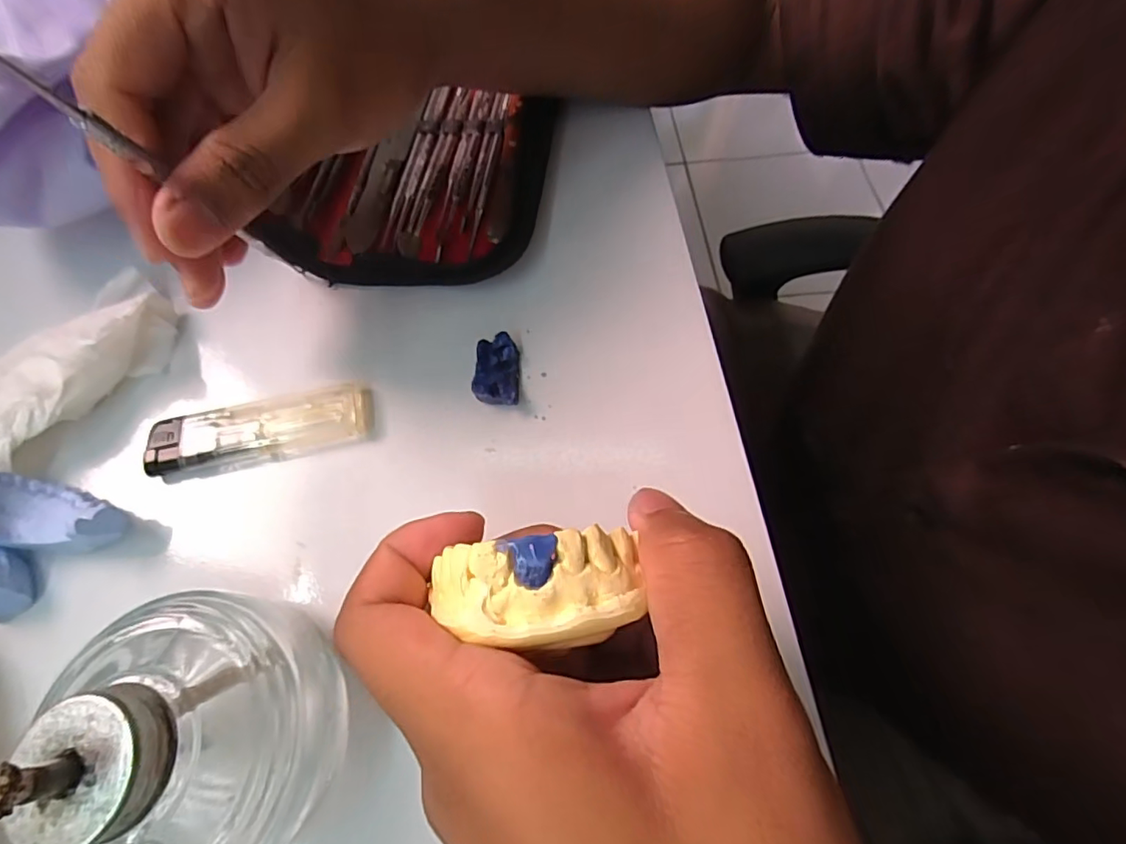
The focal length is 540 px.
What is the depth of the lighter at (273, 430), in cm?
21.3
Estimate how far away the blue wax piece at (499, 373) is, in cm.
21.7
